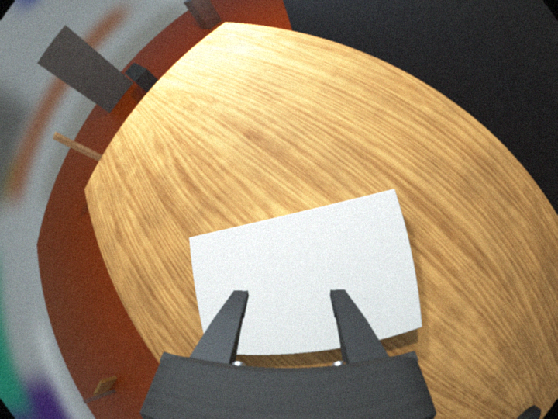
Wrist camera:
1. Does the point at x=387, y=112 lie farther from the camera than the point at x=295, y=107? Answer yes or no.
no
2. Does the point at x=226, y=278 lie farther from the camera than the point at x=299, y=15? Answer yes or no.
no
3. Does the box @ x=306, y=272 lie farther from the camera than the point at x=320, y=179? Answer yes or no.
no
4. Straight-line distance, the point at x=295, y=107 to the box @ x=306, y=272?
~19.0 cm
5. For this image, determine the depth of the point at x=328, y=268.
~16.6 cm
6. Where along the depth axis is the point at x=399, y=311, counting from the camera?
~14.1 cm
